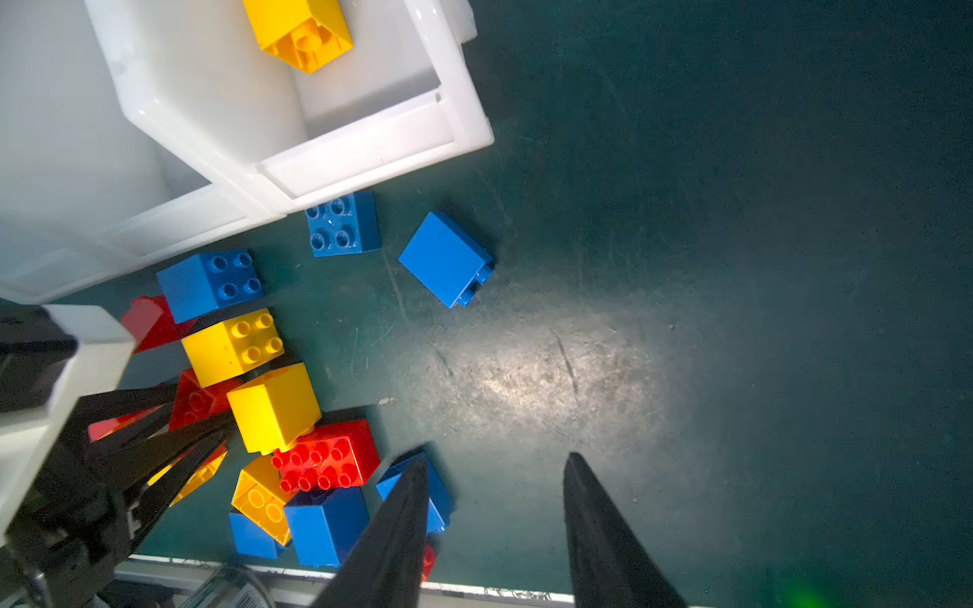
Suppose the yellow block located at [299, 28] and a cup placed at the exact middle of the image trade positions. Which way does the cup travel, left or right?
Answer: Left
To open up the sideways distance to the yellow block located at [299, 28], should the arm shift right or left as seen by the wrist camera?
Answer: Right
From the camera's own point of view, is the yellow lego located at [275, 404] toward its right or left?
Answer: Left
